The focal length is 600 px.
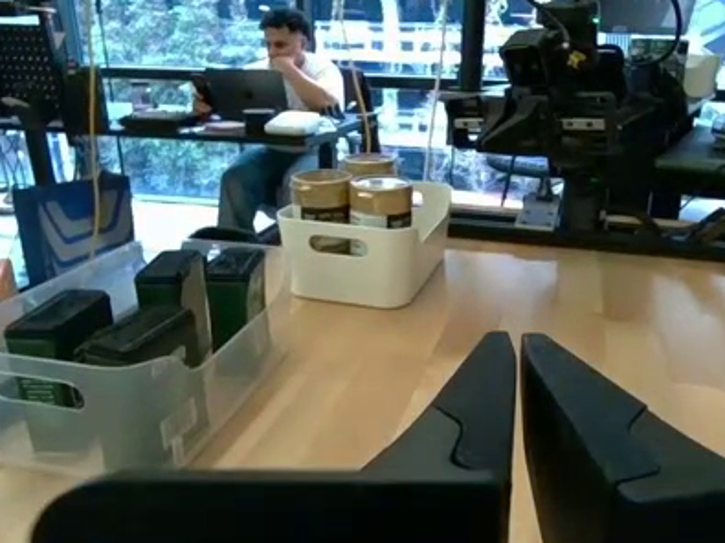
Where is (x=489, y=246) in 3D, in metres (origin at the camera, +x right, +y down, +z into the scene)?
(0.158, -0.031, 0.724)

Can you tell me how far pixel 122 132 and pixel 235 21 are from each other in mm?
1314

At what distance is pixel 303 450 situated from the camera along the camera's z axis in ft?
1.249

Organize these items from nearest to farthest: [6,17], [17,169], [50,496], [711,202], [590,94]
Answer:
[50,496]
[590,94]
[711,202]
[6,17]
[17,169]

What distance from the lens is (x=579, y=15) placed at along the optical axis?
0.575 metres

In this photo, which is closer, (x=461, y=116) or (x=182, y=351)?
(x=182, y=351)

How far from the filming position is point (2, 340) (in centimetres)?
37.9

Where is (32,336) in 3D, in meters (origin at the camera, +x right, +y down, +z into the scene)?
(-0.180, 0.036, 0.356)

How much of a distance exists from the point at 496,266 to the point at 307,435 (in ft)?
1.117

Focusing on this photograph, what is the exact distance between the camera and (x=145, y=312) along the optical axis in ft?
1.231

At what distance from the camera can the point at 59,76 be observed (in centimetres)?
228.8

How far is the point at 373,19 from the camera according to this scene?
127.76 inches

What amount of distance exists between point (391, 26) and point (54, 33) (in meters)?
1.673

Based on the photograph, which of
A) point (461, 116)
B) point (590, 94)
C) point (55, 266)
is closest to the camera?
point (590, 94)

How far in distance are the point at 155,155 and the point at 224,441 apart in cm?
334.2

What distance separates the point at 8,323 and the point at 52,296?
31mm

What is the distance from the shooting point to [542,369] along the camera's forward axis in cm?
8.5

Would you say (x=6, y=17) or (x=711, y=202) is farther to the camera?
(x=6, y=17)

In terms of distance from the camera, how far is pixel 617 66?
0.612m

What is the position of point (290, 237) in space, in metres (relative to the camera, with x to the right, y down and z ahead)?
(-0.065, -0.032, 0.572)

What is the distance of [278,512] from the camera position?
36 mm

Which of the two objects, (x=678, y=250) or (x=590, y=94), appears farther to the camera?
(x=678, y=250)

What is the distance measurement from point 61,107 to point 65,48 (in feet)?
0.692
